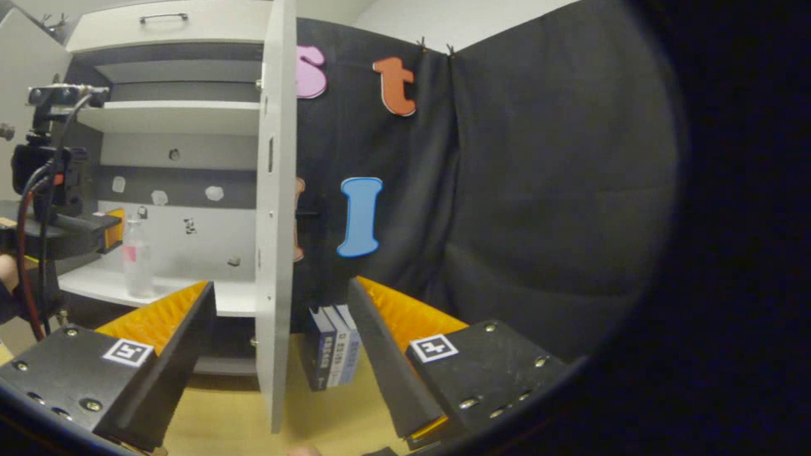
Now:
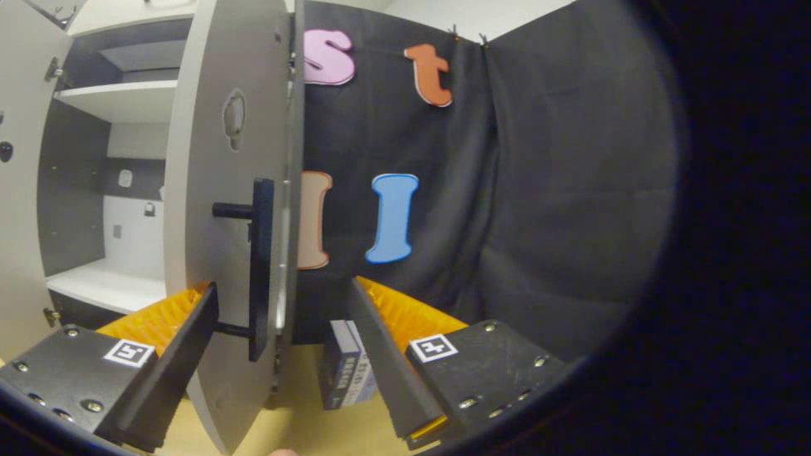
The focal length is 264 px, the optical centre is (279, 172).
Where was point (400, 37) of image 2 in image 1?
[370, 51]
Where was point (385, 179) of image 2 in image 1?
[352, 183]
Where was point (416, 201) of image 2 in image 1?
[381, 202]
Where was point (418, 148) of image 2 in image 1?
[383, 154]
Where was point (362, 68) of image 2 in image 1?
[334, 82]
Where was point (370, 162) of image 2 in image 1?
[339, 167]
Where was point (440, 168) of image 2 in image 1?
[404, 171]
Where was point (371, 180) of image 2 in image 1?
[339, 183]
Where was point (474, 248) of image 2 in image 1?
[438, 244]
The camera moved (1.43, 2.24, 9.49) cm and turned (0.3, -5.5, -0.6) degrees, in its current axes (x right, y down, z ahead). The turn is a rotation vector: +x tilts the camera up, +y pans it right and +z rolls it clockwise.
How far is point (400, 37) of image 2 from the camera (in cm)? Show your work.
In image 1: (370, 51)
Lens distortion: too large to triangulate
Depth: about 75.8 cm
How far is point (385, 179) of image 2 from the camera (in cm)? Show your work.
In image 1: (352, 183)
Lens distortion: small
With the camera's turn undone = (352, 183) rotated by (-0.3, 5.5, 0.6) degrees = (380, 186)
Parallax in y = 186 - 179 = 7 px, too small to triangulate
Depth: about 76.1 cm
